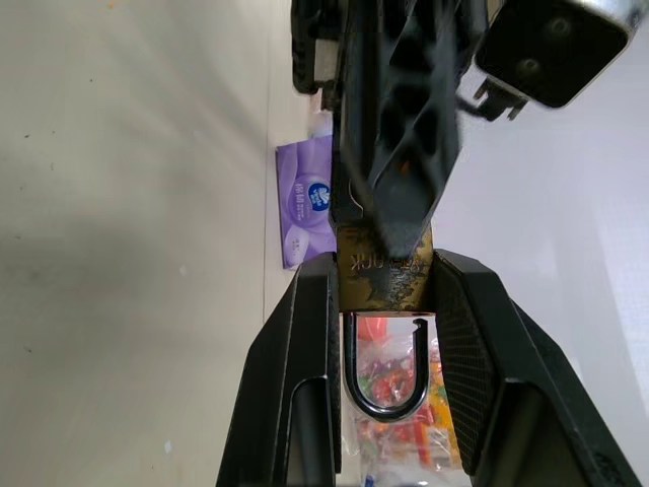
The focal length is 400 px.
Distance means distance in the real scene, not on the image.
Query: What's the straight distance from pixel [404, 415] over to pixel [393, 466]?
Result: 44.6 cm
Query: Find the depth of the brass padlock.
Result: 9.3 cm
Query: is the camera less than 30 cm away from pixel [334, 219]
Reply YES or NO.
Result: YES
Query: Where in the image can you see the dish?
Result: Dish not visible
